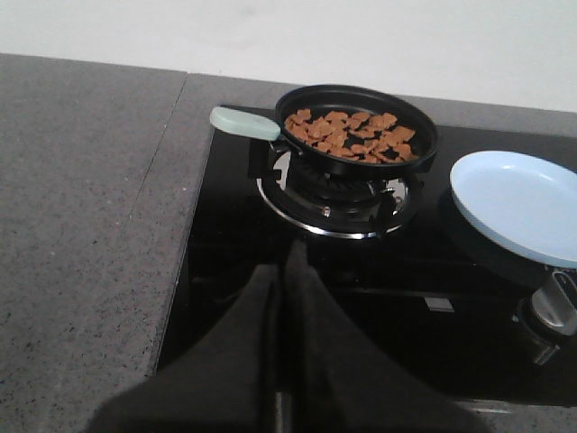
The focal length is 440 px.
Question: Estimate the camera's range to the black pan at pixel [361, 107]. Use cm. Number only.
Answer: 50.9

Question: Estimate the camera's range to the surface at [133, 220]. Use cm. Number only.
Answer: 42.3

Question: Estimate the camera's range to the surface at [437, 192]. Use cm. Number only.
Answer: 51.2

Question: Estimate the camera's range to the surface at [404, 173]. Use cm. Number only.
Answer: 40.1

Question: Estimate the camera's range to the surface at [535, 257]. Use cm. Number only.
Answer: 42.2

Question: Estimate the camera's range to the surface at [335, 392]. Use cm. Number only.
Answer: 6.3

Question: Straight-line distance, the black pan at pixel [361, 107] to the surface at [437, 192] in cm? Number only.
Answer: 13.2

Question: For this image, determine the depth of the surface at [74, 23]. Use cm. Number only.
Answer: 65.1

